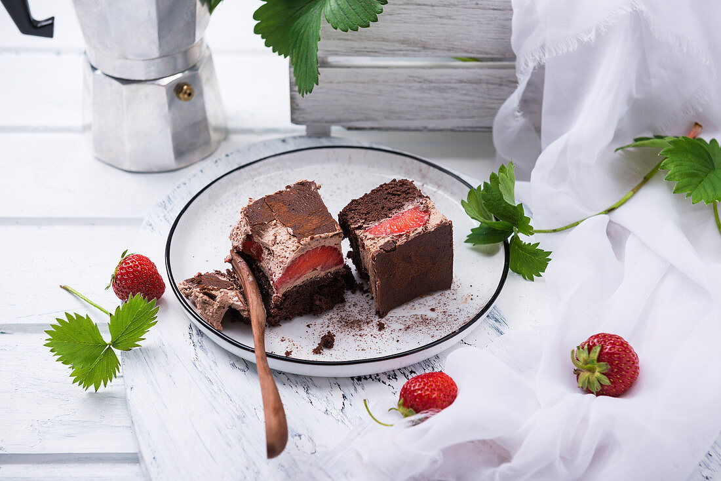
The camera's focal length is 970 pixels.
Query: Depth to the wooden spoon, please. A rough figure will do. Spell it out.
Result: twenty inches
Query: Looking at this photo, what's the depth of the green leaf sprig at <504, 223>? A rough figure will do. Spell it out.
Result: twenty-three inches
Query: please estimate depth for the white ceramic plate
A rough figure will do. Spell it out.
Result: twenty-three inches
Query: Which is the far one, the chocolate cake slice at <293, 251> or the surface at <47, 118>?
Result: the surface at <47, 118>
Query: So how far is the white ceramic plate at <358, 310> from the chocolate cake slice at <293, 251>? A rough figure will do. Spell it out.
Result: two inches
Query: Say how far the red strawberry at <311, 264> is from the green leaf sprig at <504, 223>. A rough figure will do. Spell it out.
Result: five inches
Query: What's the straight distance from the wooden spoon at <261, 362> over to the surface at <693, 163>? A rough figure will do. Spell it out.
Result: eleven inches
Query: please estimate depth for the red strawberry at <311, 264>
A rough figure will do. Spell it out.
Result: twenty-two inches
